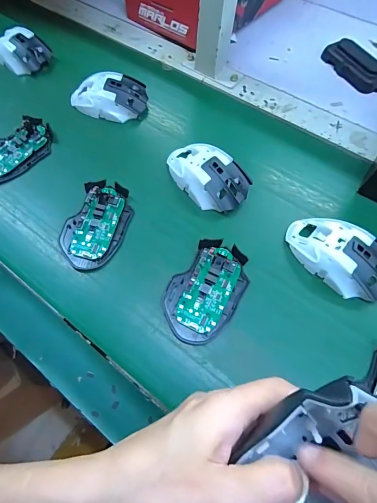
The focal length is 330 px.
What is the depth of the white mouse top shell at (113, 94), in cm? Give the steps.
Opposite edges: (73, 92), (147, 107)
True span ≈ 11.3 cm
Span in the image = √((147 − 73)² + (107 − 92)²) = 76 px
Depth = focal length × true span / span in the image = 330 × 11.3 / 76 = 49.1 cm
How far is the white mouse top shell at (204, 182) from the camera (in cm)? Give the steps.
Opposite edges: (175, 150), (236, 209)
True span ≈ 10.8 cm
Span in the image = √((236 − 175)² + (209 − 150)²) = 85 px
Depth = focal length × true span / span in the image = 330 × 10.8 / 85 = 41.9 cm
